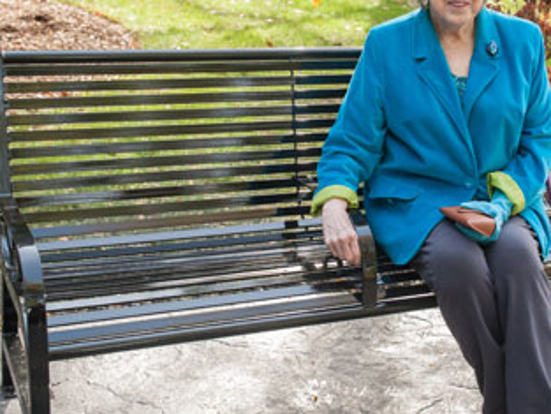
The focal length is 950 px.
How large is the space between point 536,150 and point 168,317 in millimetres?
1434

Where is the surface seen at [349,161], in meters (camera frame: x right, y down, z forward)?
(0.26, -0.16, 3.33)

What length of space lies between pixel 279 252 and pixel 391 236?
453 millimetres

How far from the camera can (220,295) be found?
123 inches

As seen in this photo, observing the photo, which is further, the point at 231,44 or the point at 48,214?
the point at 231,44

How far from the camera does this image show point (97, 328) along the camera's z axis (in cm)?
285

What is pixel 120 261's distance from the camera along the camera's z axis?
3.42 metres

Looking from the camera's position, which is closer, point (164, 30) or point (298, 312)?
point (298, 312)

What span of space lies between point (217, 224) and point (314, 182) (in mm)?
1452

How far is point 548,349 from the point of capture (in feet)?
9.75

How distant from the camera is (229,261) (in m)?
3.37

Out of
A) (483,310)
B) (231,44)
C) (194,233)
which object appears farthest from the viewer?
(231,44)

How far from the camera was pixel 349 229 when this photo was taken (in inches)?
123

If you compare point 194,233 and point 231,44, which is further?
point 231,44

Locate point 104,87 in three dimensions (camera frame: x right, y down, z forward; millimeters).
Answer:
(-619, -436, 3517)

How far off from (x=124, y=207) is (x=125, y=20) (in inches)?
242

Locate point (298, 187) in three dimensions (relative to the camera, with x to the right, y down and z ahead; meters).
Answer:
(0.09, -0.08, 3.83)

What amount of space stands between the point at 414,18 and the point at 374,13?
7.04m

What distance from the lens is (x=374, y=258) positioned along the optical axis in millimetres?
3055

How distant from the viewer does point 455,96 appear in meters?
3.27

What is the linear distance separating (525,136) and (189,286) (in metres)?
1.32

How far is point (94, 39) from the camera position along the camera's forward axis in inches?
343

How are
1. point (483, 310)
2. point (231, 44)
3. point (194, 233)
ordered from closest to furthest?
point (483, 310) → point (194, 233) → point (231, 44)
